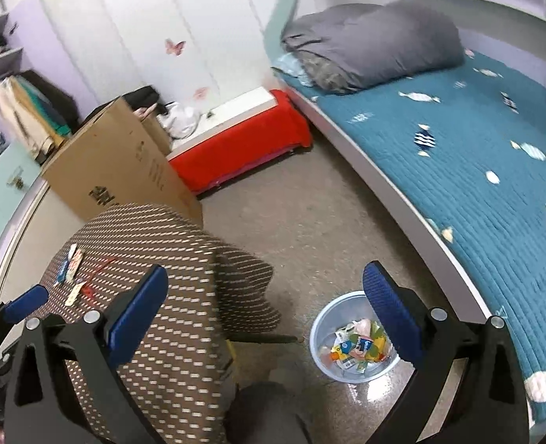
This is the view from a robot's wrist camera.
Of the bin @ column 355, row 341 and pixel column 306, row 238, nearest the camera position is the bin @ column 355, row 341.
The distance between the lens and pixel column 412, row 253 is 33.1in.
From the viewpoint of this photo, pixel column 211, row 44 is 44.5in away.
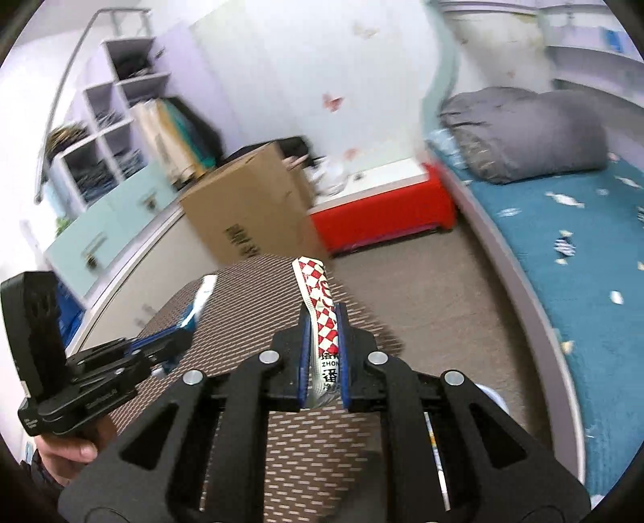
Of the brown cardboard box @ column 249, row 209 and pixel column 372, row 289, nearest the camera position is the brown cardboard box @ column 249, row 209.
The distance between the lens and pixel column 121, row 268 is 30.8in.
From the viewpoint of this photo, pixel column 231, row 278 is 19.4in away.
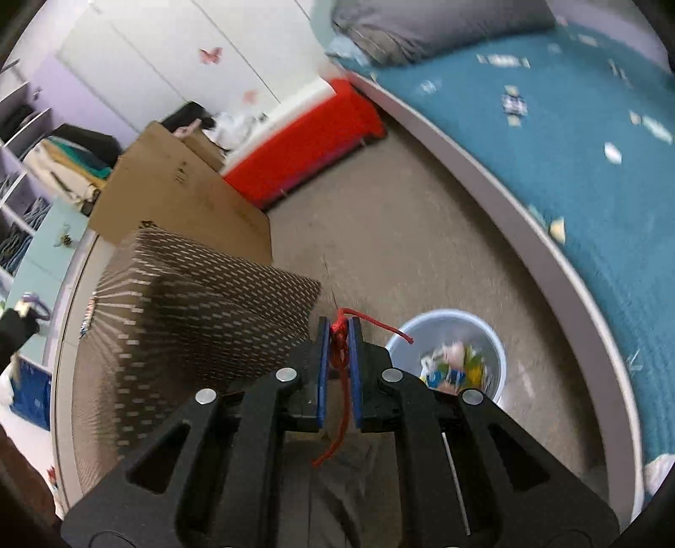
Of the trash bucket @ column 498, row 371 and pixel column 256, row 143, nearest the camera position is the trash bucket @ column 498, row 371.
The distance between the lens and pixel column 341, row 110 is 41.3in.
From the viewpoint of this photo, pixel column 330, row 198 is 47.7in away.
